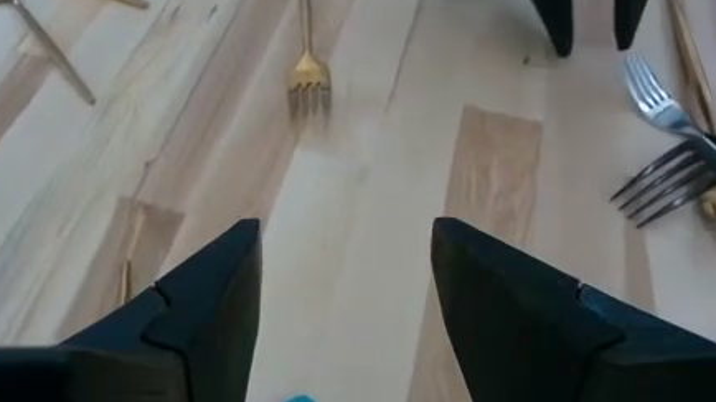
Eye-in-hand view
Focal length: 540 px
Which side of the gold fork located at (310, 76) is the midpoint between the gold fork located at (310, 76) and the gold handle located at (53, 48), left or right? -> left
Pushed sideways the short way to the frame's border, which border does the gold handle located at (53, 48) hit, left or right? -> left
